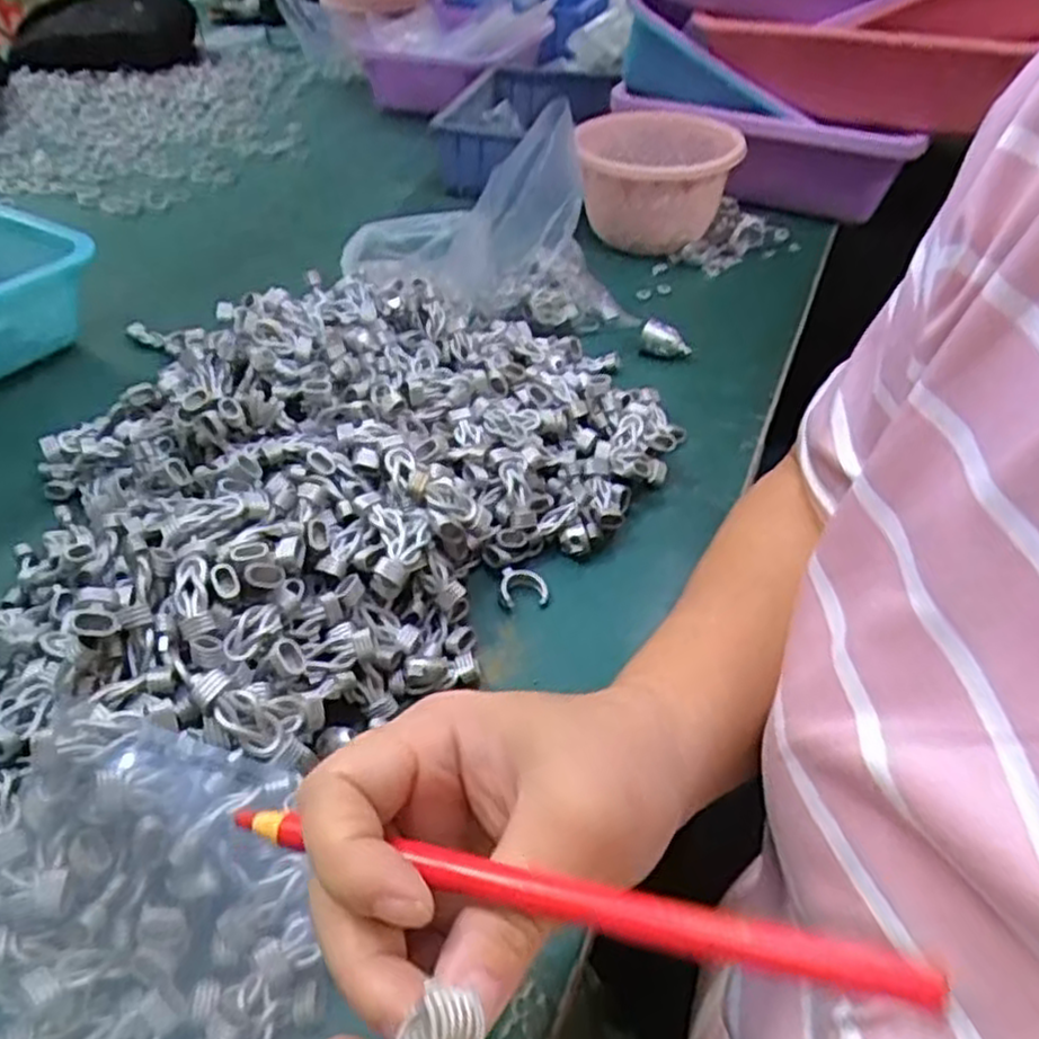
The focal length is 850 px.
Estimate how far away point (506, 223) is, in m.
0.584
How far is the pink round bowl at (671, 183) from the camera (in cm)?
73.2
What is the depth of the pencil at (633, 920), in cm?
19.6
